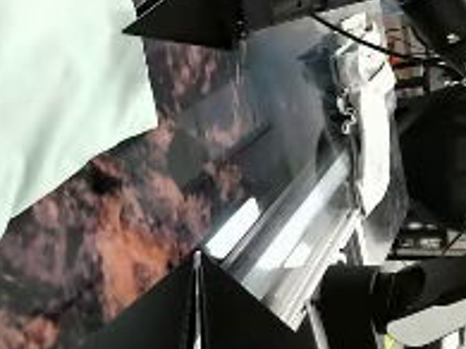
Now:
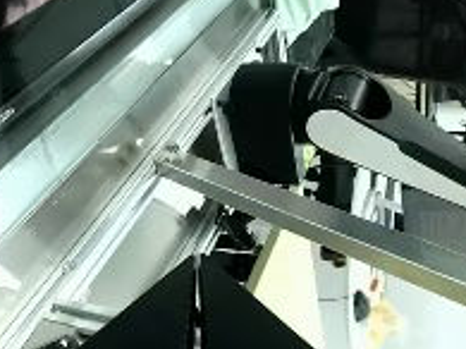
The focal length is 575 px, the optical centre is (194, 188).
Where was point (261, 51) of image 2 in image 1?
[344, 250]
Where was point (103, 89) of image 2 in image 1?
hidden
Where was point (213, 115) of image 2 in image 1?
[308, 311]
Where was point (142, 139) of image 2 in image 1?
hidden
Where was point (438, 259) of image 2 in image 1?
out of view
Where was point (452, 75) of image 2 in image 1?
out of view
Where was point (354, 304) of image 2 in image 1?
out of view
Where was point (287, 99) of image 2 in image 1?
[368, 298]
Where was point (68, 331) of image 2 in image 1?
out of view
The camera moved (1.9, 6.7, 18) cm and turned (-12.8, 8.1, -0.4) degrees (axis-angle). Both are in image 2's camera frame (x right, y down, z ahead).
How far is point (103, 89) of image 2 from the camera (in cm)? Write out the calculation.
Same point in image 1: hidden, so can't triangulate
Depth by eye ≈ 45.9 cm
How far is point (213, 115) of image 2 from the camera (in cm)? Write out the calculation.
Same point in image 1: (308, 311)
Lens distortion: small
Corrected for the turn = (308, 311) rotated by (12.8, -8.1, 0.4) degrees = (223, 180)
Shift in y = 180 - 115 = 65 px
Pixels from centre = 180 - 188 = -8 px
Depth = (focal length * move down - pixels from centre * move ahead) / shift = (575 * 6.7 - (-8) * 18) / 65 = (3852.5 - (-144)) / 65 = 3996.5 / 65 = 61.5 cm
